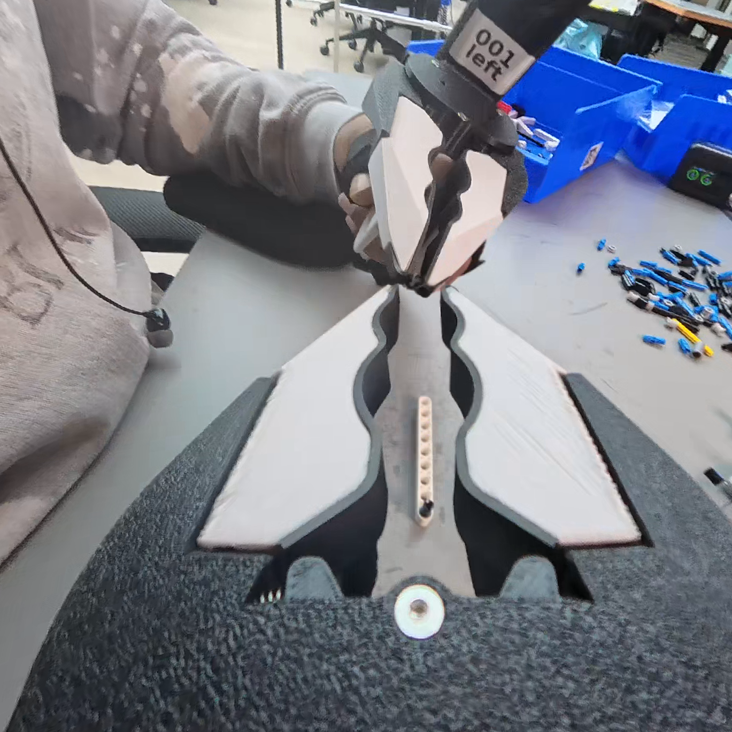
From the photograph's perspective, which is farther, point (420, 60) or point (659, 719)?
point (420, 60)

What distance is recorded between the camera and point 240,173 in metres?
0.36

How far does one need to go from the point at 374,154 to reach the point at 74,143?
30.2 centimetres

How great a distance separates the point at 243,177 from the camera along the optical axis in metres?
0.36

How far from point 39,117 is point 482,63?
0.740ft

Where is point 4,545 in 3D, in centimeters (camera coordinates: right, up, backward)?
(-13.3, -6.6, -18.9)

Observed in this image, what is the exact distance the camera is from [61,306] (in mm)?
219

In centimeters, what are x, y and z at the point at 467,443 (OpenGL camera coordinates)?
(1.9, -1.4, -7.9)

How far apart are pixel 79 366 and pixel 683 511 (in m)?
0.23

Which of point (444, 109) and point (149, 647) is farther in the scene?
point (444, 109)

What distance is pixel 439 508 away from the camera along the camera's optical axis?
0.707 ft

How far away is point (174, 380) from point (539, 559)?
234mm

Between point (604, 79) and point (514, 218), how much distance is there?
33.8 centimetres

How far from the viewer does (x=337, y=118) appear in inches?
11.61

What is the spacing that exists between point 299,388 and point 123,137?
364 millimetres

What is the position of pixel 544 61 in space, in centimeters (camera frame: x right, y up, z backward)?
(26.7, 45.3, -57.6)

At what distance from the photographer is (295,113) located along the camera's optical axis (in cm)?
30.7

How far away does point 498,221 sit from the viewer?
184mm

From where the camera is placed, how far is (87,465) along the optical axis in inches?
8.45

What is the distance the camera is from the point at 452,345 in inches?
4.84
